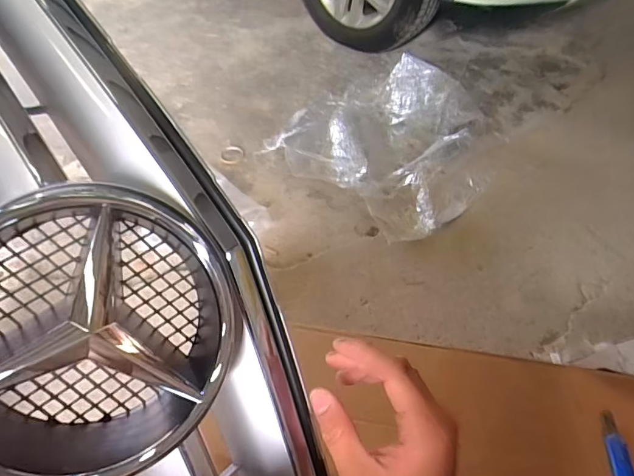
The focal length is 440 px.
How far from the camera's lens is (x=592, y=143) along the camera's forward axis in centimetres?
150.5

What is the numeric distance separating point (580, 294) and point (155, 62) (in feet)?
6.10

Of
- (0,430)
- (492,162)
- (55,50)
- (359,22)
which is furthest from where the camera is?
(359,22)

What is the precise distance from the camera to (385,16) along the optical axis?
1787mm

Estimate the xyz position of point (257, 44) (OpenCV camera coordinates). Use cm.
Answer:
(-27.5, -88.6, 202.2)

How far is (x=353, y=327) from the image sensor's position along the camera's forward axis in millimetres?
1035

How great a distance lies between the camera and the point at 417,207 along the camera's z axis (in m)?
1.28

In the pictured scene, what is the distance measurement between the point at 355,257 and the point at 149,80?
126.5 cm

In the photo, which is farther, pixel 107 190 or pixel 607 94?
pixel 607 94

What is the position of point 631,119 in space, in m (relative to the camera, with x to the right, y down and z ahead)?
(1.057, -0.398, 1.482)

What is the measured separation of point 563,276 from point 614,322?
0.496 feet

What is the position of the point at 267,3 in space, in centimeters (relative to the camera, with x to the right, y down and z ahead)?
(-26.5, -125.1, 235.6)

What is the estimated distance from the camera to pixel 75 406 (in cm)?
30.9

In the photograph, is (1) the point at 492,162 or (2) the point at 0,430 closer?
(2) the point at 0,430

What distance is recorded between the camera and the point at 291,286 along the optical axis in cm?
112.0

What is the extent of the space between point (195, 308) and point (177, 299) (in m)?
0.01

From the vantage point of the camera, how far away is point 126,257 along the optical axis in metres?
0.33

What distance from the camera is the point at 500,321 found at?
1033 millimetres

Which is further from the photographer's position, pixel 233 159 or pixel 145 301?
pixel 233 159

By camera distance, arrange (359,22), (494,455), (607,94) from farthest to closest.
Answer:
(359,22) > (607,94) > (494,455)

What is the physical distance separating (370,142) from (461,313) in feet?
2.40

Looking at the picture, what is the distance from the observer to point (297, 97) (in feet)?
5.71

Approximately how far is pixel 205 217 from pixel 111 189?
0.07 meters
